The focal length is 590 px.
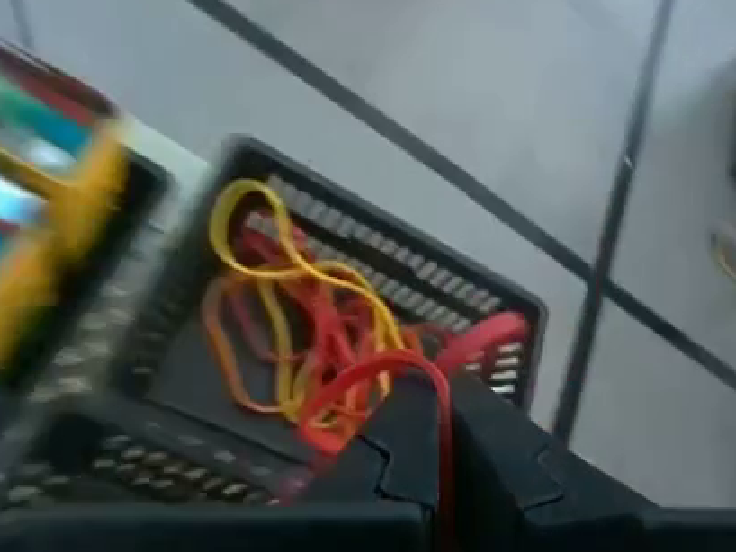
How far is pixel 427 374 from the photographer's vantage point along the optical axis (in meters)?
0.097

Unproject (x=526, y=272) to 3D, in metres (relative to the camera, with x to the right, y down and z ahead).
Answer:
(0.453, -0.010, 1.645)

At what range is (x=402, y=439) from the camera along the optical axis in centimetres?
7.3

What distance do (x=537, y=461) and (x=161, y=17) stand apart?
163.6cm

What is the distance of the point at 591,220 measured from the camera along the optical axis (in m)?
1.835

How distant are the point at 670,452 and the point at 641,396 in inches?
6.92

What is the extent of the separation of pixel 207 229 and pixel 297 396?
78mm

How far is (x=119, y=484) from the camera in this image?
0.213m

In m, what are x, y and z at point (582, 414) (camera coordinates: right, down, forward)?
(0.584, 0.378, 1.551)

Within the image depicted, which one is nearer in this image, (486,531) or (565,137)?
(486,531)

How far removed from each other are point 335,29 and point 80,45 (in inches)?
26.65

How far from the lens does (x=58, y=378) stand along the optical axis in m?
0.175

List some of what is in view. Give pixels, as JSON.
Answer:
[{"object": "thin red band", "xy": [445, 418]}]

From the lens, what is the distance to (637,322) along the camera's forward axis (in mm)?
1760

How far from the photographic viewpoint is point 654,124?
85.16 inches

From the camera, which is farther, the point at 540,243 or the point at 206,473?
the point at 540,243

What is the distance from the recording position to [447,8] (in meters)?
1.910
